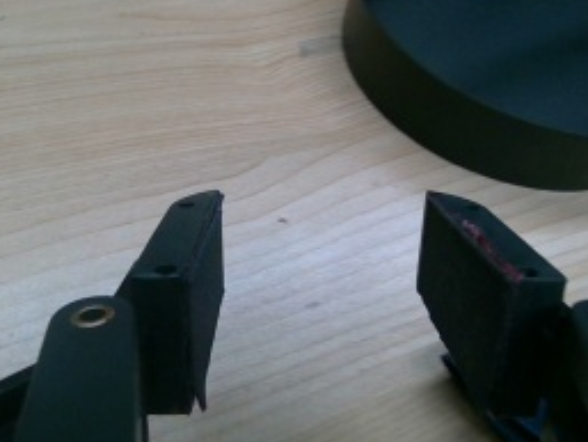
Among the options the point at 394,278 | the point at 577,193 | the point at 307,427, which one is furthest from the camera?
the point at 577,193

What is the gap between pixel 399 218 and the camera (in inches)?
6.77

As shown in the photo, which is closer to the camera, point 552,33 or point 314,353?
point 314,353

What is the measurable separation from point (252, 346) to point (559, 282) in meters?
0.090

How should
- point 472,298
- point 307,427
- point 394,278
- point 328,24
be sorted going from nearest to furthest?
1. point 472,298
2. point 307,427
3. point 394,278
4. point 328,24

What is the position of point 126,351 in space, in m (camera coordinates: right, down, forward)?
(-0.021, 0.016, 0.062)

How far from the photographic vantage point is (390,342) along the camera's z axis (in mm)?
148

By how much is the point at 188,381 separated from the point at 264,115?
0.427 feet

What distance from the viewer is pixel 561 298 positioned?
0.240ft

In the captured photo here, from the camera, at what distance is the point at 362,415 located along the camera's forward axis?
0.136m

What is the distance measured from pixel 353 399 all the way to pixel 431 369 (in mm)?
25

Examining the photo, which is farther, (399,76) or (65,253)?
(399,76)

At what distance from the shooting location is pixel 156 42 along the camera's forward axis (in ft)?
0.670

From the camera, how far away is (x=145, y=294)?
0.238ft

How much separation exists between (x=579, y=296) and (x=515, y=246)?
10.3 centimetres

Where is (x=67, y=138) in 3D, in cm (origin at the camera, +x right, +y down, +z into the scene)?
(-8.0, -2.9, 17.2)

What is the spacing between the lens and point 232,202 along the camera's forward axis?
16.7 cm

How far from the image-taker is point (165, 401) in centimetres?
7.7

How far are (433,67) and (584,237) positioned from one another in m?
0.090

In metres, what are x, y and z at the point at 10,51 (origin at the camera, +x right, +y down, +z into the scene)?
(-0.113, -0.068, 0.191)

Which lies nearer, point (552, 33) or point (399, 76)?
point (399, 76)

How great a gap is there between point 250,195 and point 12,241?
2.99 inches

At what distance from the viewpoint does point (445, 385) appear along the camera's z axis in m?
0.143
